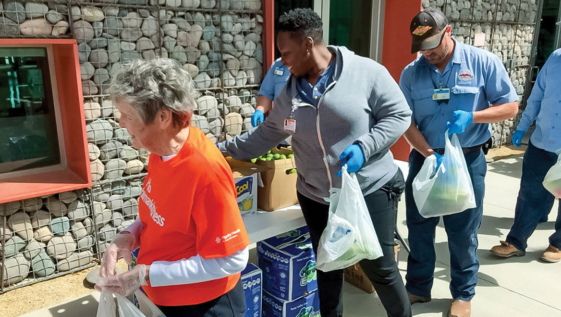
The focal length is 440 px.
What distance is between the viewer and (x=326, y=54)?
2033 mm

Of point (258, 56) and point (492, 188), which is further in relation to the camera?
point (492, 188)

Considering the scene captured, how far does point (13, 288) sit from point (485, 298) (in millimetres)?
3392

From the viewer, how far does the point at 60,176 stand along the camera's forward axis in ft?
11.1

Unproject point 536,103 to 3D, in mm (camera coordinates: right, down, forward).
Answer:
(2069, -446, 3543)

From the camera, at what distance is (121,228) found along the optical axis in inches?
142

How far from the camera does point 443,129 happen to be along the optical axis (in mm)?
2631

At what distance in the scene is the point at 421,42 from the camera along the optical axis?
250cm

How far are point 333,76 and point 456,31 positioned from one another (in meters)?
4.65

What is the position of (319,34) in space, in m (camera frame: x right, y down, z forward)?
(0.17, -0.55, 1.96)

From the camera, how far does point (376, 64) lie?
2.03 metres

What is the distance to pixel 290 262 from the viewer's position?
251 centimetres

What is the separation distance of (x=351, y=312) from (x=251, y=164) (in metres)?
1.25

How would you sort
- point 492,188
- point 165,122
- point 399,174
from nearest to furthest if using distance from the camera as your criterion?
point 165,122
point 399,174
point 492,188

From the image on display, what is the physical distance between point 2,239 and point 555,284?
13.2 ft

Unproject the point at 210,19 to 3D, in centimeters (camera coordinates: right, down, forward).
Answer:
(-60, -118, 373)

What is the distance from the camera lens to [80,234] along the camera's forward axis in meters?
3.43

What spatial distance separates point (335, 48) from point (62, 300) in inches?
101

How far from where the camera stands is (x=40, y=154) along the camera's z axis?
344 cm

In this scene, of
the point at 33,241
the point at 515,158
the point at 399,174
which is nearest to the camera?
the point at 399,174

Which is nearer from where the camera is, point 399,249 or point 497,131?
point 399,249

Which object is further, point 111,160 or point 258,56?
point 258,56

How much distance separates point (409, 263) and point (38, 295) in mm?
2635
